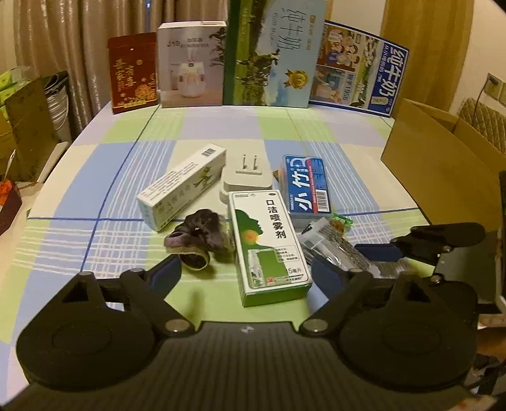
> Looking at the picture, what's the actual width of the green spray box?
About 2.2 inches across.
> Give the 3D distance separating the desk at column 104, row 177 and the green spray box at column 269, row 243.
Best guess: 9.6 inches.
> Is the green spray box or is the desk the farther one from the camera?
The desk is deeper.
